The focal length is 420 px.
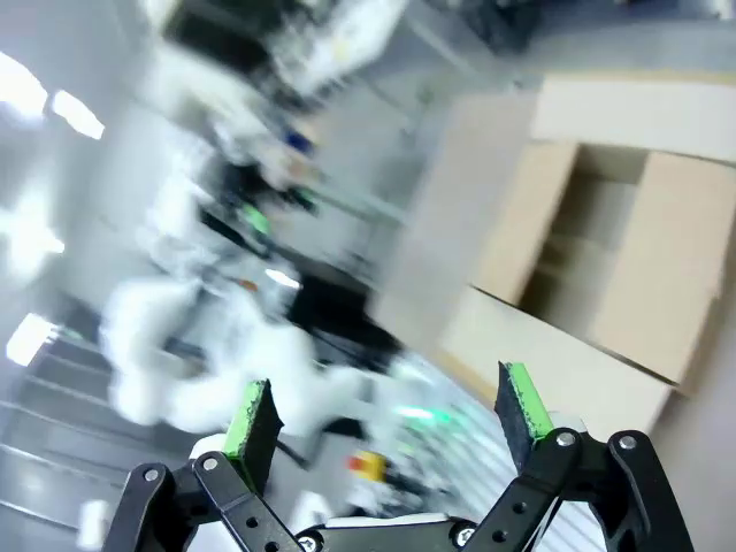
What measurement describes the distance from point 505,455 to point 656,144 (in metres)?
0.56

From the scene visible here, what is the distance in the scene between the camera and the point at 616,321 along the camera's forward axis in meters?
0.39

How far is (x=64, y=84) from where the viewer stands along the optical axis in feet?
4.67

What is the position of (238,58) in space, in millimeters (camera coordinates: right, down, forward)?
(-963, -1603, 2563)

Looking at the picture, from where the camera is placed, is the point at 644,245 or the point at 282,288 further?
the point at 282,288

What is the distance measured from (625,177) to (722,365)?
0.30 metres

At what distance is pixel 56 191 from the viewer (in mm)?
1863

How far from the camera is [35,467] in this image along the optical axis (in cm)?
184.4

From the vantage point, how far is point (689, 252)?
34.4cm

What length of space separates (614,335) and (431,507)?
57.1 cm

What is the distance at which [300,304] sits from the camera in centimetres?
150.6

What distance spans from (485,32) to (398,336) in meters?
2.00

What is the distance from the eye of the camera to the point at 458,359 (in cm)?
56.5

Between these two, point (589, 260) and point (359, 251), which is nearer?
point (589, 260)

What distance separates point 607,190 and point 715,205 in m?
0.26

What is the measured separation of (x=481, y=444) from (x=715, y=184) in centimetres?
59.3

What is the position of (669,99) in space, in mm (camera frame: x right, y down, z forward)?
(375, -233, 396)

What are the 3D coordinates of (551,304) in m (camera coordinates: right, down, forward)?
(0.276, 0.033, 0.609)

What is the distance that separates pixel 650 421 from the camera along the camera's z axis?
1.062 ft

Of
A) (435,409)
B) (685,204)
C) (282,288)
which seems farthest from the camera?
(282,288)

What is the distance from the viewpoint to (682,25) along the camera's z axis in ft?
3.48

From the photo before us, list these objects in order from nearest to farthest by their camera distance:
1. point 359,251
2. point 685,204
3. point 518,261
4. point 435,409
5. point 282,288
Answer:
point 685,204
point 518,261
point 435,409
point 282,288
point 359,251

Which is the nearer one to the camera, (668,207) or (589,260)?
(668,207)
